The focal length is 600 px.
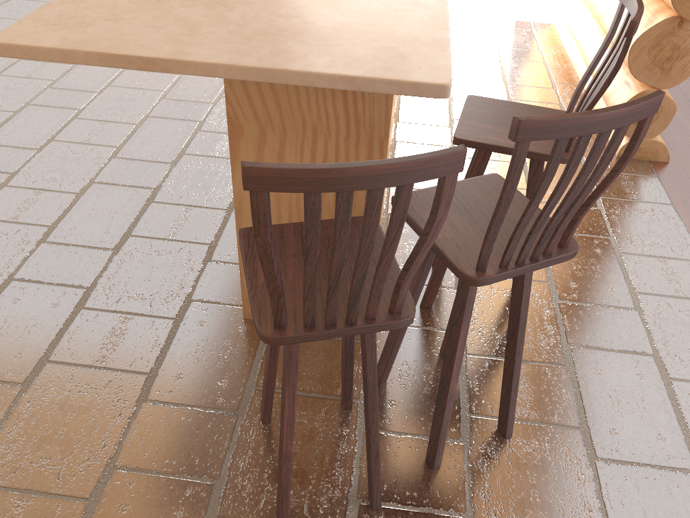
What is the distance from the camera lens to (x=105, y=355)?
2.36 metres

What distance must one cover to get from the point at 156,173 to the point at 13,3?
3.47 meters

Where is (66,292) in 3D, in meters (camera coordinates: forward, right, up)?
(2.63, -1.22, -0.15)

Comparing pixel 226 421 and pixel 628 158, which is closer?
pixel 628 158

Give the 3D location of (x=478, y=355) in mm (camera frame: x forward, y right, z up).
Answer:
(2458, 547, -398)

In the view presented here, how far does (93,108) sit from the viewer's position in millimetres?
3979

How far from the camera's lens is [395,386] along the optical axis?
2.31m

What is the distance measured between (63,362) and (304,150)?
1.27m

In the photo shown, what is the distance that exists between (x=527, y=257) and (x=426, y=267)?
14.3 inches

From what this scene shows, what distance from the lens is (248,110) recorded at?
1940 millimetres

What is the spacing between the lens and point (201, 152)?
3615mm

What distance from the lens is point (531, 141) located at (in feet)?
6.90

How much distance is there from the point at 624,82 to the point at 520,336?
258cm

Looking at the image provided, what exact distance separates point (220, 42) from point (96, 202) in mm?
1865

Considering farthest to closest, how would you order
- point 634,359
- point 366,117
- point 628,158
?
point 634,359
point 366,117
point 628,158

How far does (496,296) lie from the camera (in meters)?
2.74

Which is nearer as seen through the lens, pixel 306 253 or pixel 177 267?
pixel 306 253

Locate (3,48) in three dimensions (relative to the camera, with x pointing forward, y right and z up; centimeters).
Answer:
(153, -88, 54)

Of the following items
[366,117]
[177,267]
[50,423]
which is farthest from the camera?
[177,267]

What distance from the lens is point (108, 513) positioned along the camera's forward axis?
187 centimetres

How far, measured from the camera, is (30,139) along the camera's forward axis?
11.9 feet

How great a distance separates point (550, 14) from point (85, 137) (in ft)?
15.3

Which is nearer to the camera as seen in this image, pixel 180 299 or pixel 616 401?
pixel 616 401
